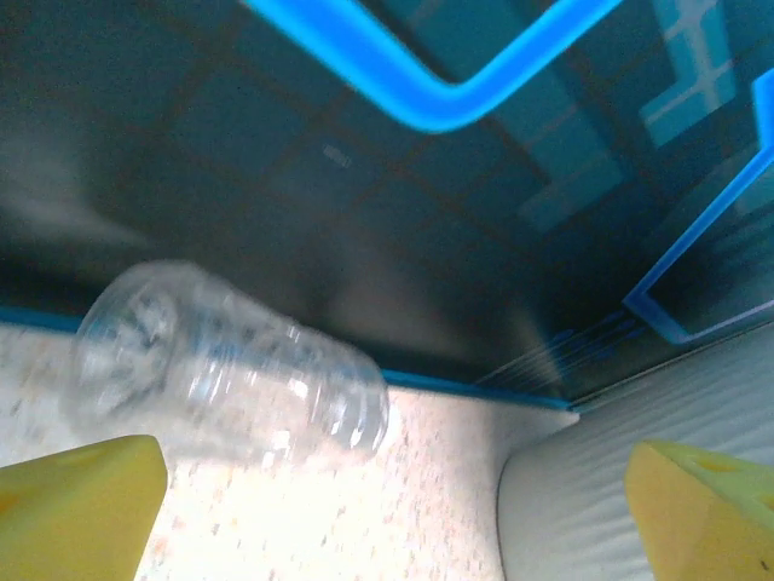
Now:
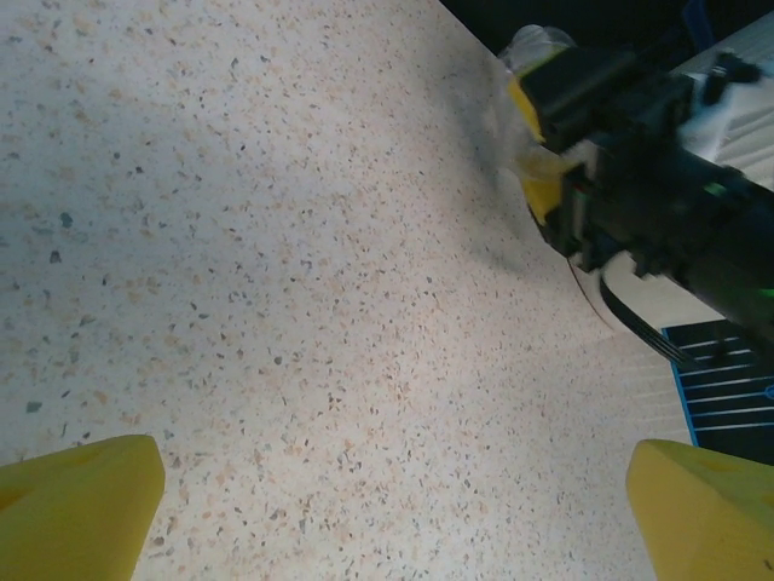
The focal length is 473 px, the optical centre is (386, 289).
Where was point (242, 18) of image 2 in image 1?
out of view
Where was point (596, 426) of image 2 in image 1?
out of view
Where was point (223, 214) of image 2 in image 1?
out of view
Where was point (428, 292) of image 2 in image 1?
out of view
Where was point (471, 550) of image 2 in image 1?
out of view
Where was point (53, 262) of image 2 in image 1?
out of view
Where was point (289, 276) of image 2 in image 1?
out of view
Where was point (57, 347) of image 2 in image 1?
out of view
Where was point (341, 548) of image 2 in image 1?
out of view
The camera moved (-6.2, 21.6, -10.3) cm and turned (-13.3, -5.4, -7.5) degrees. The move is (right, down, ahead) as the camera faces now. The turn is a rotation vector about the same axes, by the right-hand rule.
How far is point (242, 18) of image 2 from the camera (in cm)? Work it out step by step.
In image 1: out of view, so can't triangulate
Depth by eye ≈ 20.8 cm
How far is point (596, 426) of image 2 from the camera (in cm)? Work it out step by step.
In image 1: out of view, so can't triangulate
Depth by eye ≈ 37.0 cm
